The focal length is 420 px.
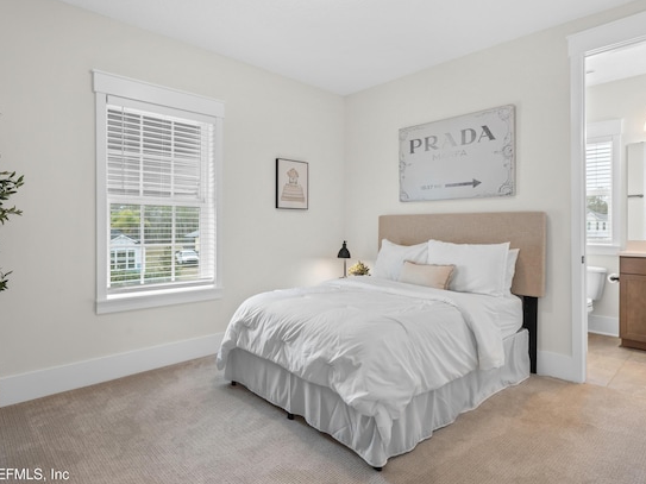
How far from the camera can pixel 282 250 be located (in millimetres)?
4364

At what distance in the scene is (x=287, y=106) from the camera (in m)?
4.36

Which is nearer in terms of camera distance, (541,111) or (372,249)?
(541,111)

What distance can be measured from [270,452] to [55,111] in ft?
8.74

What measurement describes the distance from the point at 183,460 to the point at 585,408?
2458 millimetres

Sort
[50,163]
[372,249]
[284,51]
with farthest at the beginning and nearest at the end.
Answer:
1. [372,249]
2. [284,51]
3. [50,163]

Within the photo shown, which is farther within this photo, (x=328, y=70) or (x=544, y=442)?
(x=328, y=70)

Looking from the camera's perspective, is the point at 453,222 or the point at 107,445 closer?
the point at 107,445

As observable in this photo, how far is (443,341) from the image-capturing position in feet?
7.82

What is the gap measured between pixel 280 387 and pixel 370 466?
788 millimetres

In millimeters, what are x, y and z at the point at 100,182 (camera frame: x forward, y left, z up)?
(3105, 1659, 444)

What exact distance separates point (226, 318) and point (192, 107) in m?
1.91

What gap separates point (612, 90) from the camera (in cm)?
437

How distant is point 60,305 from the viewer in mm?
2942

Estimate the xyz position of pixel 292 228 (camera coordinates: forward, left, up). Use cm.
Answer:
(445, 33, 14)

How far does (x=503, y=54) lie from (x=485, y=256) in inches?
68.8

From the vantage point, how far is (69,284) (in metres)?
2.98

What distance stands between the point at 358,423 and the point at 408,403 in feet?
0.91

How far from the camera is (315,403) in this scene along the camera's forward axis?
2335mm

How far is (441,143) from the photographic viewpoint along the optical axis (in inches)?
157

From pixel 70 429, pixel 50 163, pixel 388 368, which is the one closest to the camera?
pixel 388 368

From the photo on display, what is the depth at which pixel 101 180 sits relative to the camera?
3112mm

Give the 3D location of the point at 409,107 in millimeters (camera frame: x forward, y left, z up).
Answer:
(4276, -886, 1372)
